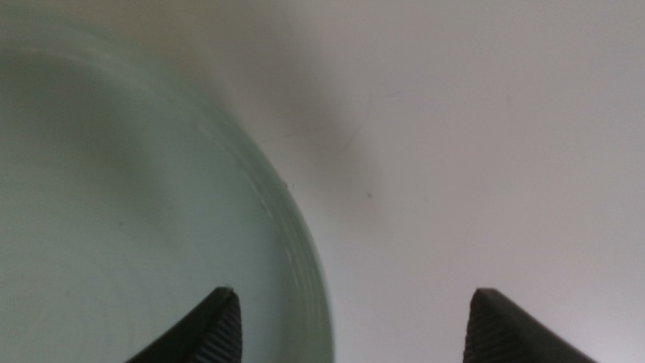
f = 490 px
I need to line up with the pale mint green bowl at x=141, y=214. How far sideways? Give it in millimeters. Answer in JSON. Use signs: + is right. -> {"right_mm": -59}
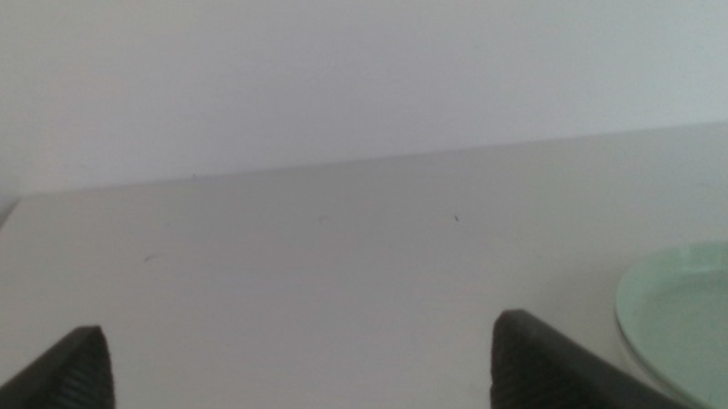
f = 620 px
I need to line up with the pale mint green bowl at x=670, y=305. How far sideways? Give it in millimeters. Answer in JSON. Positive means right. -> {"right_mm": 245}
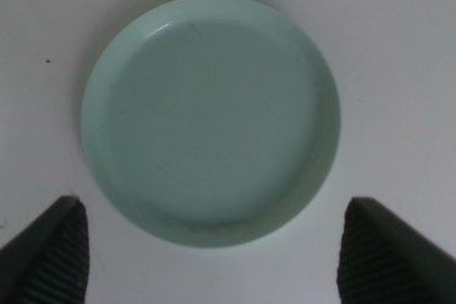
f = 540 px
I need to line up with the pale mint green bowl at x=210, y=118. How far sideways? Give it in millimeters. Answer in JSON. Use signs: + is right. -> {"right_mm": 13}
